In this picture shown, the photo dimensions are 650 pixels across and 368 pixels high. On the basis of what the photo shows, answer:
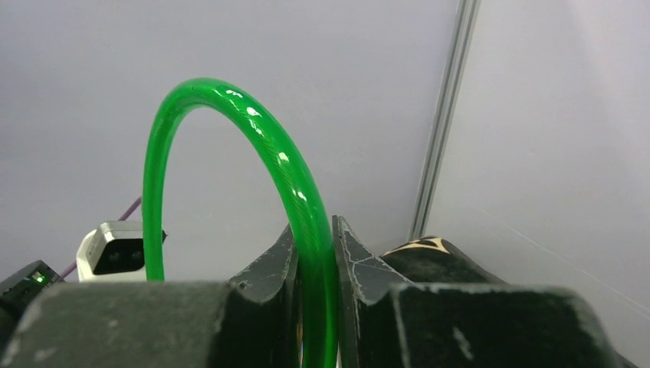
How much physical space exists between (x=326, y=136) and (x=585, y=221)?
1.622 feet

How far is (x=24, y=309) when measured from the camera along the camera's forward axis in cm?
27.3

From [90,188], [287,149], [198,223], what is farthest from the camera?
[198,223]

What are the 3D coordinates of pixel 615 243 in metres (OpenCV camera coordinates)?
(0.462, 0.092, 0.520)

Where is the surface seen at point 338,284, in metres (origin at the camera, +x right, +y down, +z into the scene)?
(0.005, 0.030, 0.100)

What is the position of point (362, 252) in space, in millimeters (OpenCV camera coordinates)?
(12, 20, 100)

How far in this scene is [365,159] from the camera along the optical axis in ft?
2.566

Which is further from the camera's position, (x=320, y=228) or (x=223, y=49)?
(x=223, y=49)

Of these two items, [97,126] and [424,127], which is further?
[424,127]

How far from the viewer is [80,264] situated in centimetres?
26.7

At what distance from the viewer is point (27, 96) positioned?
1.615 feet

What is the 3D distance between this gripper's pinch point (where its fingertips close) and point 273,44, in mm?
531

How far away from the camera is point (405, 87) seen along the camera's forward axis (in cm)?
74.2

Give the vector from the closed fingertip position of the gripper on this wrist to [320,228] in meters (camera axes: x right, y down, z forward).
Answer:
(0.001, -0.005, -0.056)

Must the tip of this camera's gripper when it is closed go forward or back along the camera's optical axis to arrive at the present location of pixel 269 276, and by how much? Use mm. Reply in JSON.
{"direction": "back", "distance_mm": 68}

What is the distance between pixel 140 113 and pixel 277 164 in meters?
0.568

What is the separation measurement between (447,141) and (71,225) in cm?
81.5

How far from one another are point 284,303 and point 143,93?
0.595 m

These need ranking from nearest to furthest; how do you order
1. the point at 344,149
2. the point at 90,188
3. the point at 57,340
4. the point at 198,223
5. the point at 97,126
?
the point at 57,340, the point at 97,126, the point at 90,188, the point at 198,223, the point at 344,149

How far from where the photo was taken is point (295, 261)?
0.313 ft

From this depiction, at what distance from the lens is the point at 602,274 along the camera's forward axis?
1.762ft

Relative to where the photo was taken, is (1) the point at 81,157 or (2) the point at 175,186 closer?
(1) the point at 81,157

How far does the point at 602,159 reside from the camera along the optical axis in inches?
20.53

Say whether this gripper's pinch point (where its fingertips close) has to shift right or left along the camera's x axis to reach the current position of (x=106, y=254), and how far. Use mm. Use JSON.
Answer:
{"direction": "left", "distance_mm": 171}

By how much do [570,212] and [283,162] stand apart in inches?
25.87

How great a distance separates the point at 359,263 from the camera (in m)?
0.091

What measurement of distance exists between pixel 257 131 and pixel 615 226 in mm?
643
